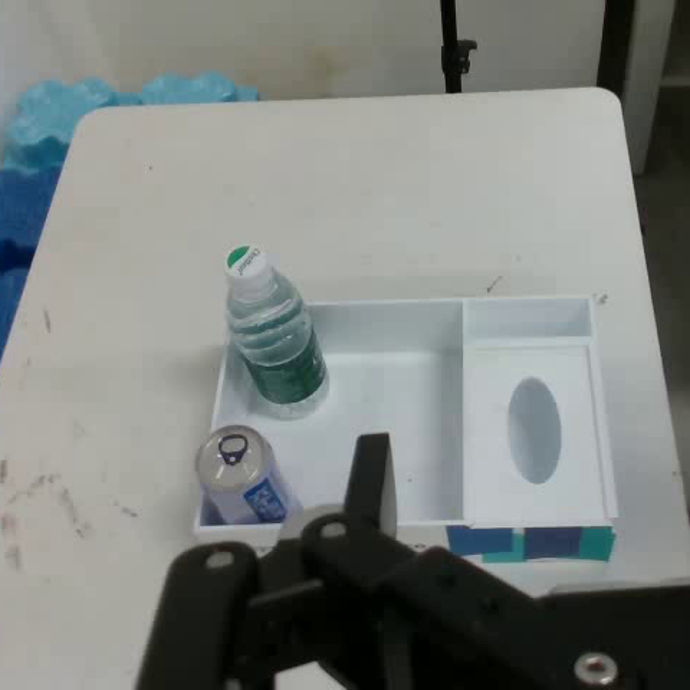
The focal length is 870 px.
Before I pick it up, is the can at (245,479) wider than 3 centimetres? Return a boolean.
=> true
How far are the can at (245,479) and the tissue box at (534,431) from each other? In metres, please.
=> Looks like 0.212 metres.
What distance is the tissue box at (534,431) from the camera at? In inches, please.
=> Roughly 25.4 inches from the viewpoint.
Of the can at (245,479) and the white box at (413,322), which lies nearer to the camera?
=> The can is closer.
